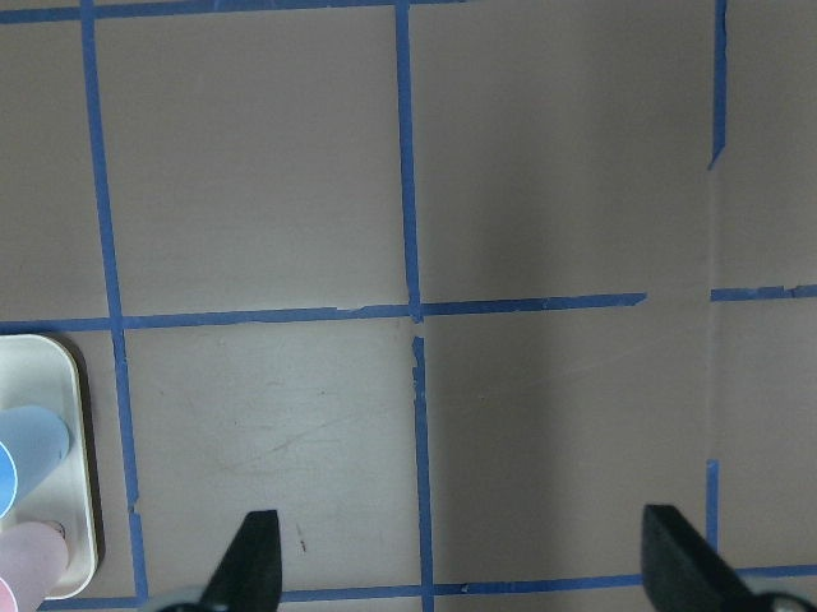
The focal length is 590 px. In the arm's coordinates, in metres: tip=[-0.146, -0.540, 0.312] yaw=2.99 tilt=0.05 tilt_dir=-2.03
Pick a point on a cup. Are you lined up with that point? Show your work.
Cup: at (35, 440)
Going straight down, the gripper lands at: (424, 354)
Gap right in the image ≈ -0.288 m
Gap up in the image ≈ -0.049 m
Image right, in the arm's axes = (cos(yaw), sin(yaw)) = (cos(2.99), sin(2.99)) = (-0.989, 0.151)
Image up, in the arm's axes = (-sin(yaw), cos(yaw)) = (-0.151, -0.989)
Move = gap right × image right + gap up × image up = -0.288 × (-0.989, 0.151) + (-0.049) × (-0.151, -0.989) = (0.292, 0.005) m
Target = tip + move = (-0.146, -0.540) + (0.292, 0.005) = (0.146, -0.535) m
Length of the move = √(0.292² + 0.005²) = 0.292 m
Lined up (within 0.02 m)? 0.292 ≥ 0.02, so no
